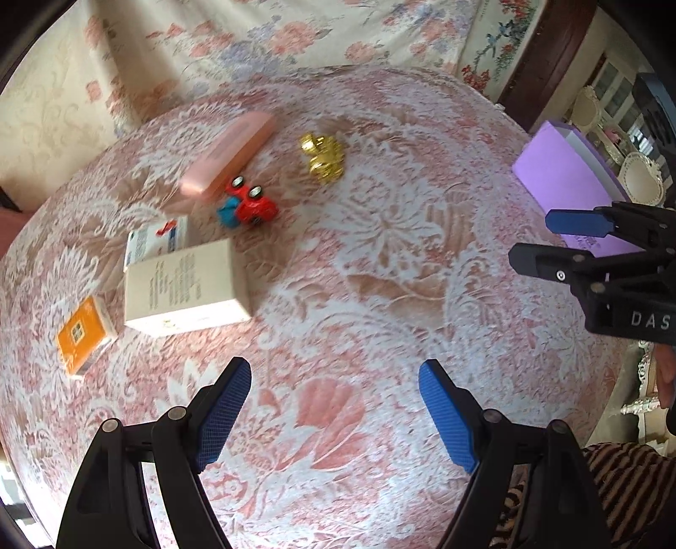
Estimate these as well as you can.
<question>Guess how far the gold ornament at pixel (x=323, y=156) is from the lens. Reply in plain English.</question>
<answer>About 25.3 cm from the camera.</answer>
<question>Measure how much further back the spot at pixel (x=258, y=281) is relative to the beige box at pixel (x=186, y=287). Reply in plain English.</question>
<answer>Around 5.9 cm deeper.</answer>
<question>What is the depth value of the pink case at pixel (x=229, y=154)? Reply in plain English.</question>
<answer>23.8 cm, roughly.</answer>
<question>Farther one, the spot at pixel (x=442, y=236) or the spot at pixel (x=185, y=101)? Reply in plain English.</question>
<answer>Probably the spot at pixel (x=185, y=101).</answer>
<question>Which has the lower depth value, the spot at pixel (x=211, y=360) or the spot at pixel (x=388, y=180)? Reply in plain English.</question>
<answer>Should be the spot at pixel (x=211, y=360).</answer>
